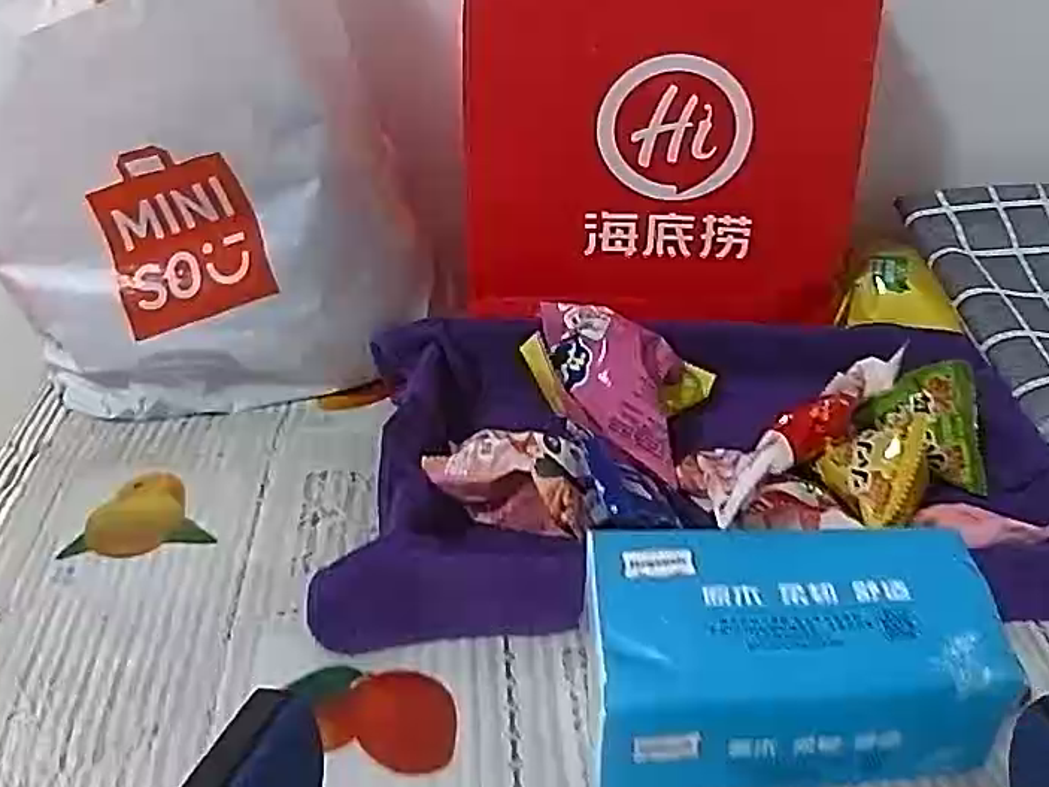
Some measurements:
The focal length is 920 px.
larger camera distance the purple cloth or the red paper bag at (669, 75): the red paper bag
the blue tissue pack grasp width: 10 cm
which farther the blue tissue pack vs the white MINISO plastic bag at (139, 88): the white MINISO plastic bag
